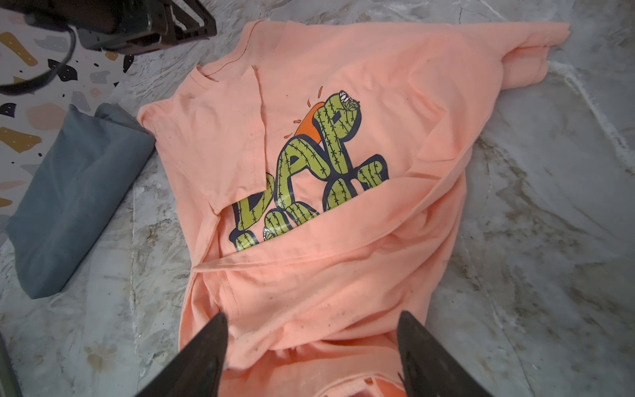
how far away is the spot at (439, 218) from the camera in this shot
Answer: 190 mm
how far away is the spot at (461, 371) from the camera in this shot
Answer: 63 mm
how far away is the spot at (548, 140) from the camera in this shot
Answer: 195 mm
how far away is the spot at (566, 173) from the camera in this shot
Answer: 184 mm
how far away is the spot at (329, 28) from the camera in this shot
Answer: 310 mm
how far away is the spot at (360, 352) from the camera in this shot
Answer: 160 mm
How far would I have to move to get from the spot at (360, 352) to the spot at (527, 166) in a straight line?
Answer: 203 mm
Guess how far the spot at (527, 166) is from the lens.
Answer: 193 mm
